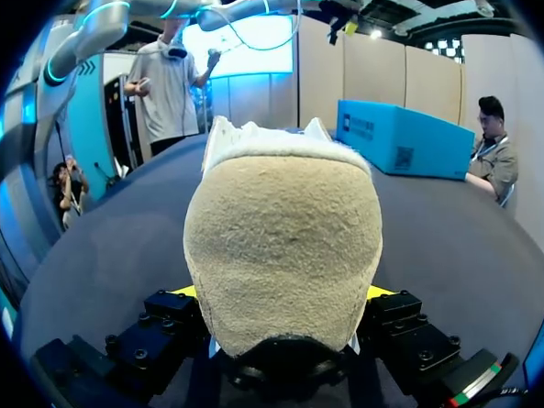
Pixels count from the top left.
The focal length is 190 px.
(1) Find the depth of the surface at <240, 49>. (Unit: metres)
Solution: About 1.347 m
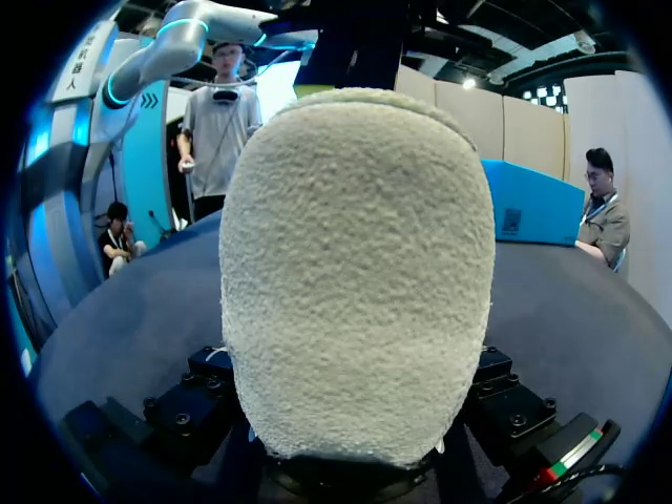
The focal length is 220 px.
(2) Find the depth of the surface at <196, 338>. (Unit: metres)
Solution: About 0.132 m
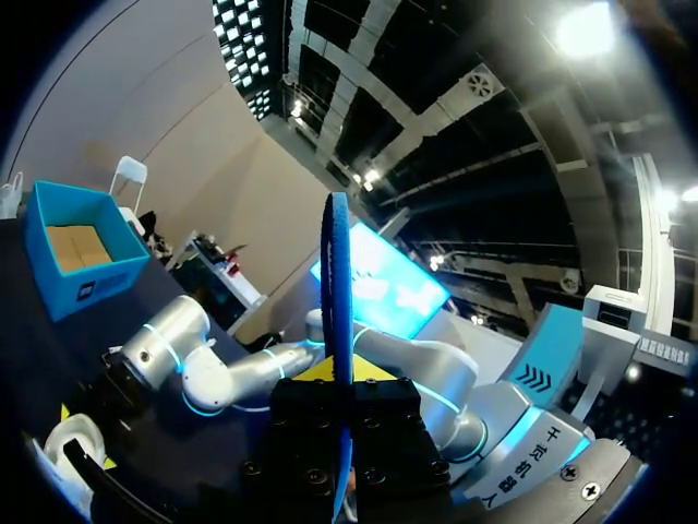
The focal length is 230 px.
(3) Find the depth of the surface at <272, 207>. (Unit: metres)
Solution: About 2.180 m
